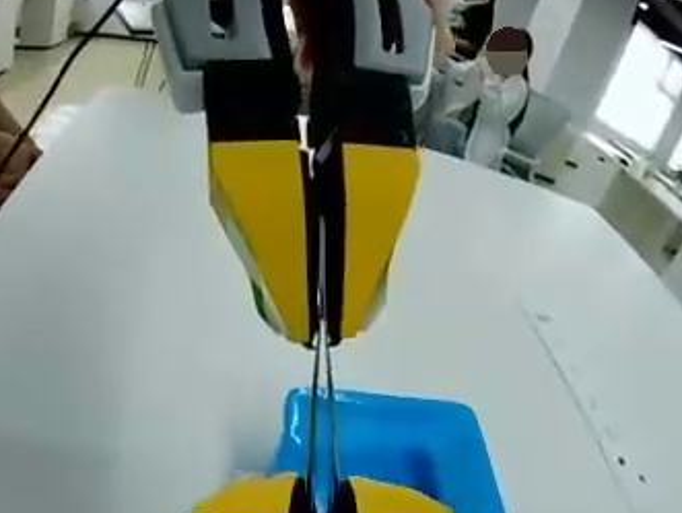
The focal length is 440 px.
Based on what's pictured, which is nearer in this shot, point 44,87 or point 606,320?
point 606,320

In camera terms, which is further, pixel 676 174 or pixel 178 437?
pixel 676 174

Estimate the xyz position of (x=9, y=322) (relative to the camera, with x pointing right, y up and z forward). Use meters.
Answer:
(-0.232, -0.043, 0.238)

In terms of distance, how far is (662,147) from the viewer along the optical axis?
4423 millimetres

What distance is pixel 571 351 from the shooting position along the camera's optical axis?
0.45 m

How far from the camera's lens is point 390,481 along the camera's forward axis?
0.822ft

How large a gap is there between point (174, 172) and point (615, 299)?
680 millimetres

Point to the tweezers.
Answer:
(322, 394)

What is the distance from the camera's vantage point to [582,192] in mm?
2968

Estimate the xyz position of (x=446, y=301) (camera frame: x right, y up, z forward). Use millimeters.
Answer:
(109, -46, 440)

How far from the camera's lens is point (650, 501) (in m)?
0.29

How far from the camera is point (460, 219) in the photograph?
627 millimetres

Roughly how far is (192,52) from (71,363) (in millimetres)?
234

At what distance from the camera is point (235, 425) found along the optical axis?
0.823 ft

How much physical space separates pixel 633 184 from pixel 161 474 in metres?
3.20

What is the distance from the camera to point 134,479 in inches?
7.78

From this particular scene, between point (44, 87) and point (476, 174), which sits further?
point (44, 87)

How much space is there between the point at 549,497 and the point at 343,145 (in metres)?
0.32
